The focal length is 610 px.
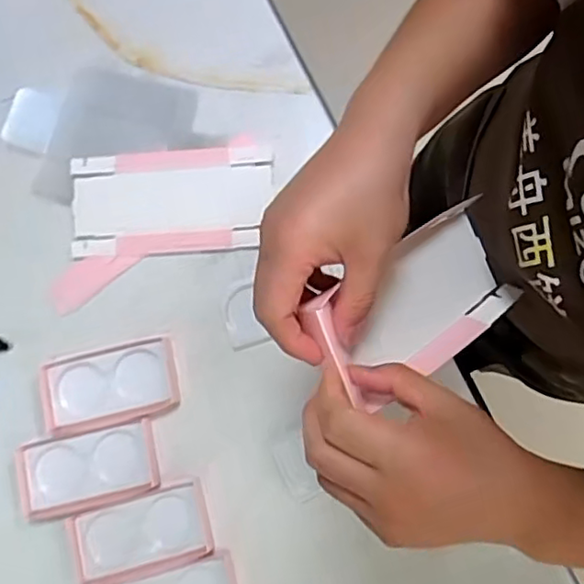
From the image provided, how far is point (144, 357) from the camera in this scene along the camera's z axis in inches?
29.31

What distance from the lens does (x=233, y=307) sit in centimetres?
73.9

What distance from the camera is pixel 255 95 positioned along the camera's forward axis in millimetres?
758

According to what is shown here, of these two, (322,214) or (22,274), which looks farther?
(22,274)

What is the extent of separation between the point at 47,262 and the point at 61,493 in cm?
26.5

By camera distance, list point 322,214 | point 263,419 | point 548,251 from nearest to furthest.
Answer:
1. point 322,214
2. point 548,251
3. point 263,419

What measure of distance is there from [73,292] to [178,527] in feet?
0.98

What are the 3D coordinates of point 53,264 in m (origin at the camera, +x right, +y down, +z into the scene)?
(-0.283, -0.035, 0.774)

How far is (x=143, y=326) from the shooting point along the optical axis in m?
0.75

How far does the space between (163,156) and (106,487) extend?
388 millimetres

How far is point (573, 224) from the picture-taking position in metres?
0.36

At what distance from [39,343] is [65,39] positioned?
50.6 centimetres

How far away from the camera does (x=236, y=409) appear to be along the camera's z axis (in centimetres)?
73.3

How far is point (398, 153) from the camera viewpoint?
0.36m

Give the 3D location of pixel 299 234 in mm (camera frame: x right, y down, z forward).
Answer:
(5, -33, 344)

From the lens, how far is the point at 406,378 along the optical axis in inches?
14.59

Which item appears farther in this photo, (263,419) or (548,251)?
(263,419)

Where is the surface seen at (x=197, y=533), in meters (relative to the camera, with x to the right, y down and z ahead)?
(-0.100, 0.265, 0.710)

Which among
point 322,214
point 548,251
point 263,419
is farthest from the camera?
point 263,419

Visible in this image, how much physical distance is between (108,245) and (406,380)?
50.3 cm

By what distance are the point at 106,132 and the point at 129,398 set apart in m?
0.32

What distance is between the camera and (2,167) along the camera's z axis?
0.78 metres

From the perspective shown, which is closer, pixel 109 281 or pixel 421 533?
pixel 421 533
